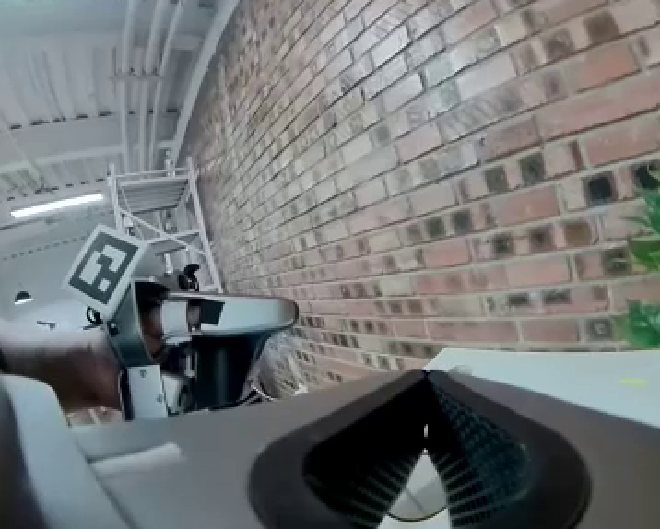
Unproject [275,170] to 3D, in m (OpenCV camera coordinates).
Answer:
(-0.216, -0.348, 1.061)

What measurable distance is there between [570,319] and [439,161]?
0.39 metres

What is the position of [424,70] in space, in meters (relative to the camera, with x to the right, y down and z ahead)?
(0.165, -0.389, 0.459)

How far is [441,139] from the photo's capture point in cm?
47.5

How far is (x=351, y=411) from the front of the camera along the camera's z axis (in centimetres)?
8.3

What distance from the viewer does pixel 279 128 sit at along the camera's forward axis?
97.2cm

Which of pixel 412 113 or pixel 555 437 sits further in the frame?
pixel 412 113

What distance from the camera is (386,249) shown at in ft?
2.26

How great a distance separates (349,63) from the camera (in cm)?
62.1

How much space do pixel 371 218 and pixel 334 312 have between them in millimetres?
407

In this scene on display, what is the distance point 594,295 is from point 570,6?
48.5 cm

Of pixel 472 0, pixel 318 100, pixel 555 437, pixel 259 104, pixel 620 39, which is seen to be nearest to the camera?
pixel 555 437

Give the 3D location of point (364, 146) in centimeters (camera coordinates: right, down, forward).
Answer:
(7.2, -28.9, 65.3)

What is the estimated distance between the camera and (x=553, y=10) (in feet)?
0.76

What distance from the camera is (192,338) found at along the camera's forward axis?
9.08 inches

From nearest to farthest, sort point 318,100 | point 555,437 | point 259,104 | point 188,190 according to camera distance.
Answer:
point 555,437
point 318,100
point 259,104
point 188,190

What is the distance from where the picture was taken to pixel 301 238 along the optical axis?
1.02 meters

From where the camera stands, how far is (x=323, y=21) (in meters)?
0.66

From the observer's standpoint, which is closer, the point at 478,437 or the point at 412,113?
the point at 478,437

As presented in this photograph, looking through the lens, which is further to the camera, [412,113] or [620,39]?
[412,113]

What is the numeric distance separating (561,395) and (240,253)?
5.295ft

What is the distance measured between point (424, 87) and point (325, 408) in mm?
582

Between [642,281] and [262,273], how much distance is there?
143.1cm
